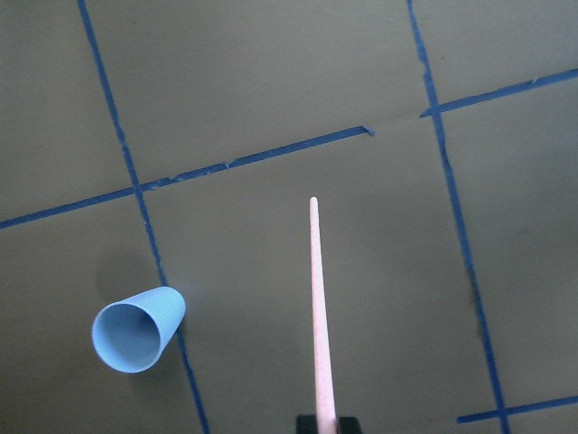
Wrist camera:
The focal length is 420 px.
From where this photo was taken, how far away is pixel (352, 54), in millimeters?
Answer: 506
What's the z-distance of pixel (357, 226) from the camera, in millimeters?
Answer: 530
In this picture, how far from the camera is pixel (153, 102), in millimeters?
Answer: 540
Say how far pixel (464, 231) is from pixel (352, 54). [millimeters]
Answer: 256
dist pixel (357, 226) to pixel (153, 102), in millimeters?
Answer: 307
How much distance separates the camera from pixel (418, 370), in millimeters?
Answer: 542
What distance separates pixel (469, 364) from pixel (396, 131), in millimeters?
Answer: 311
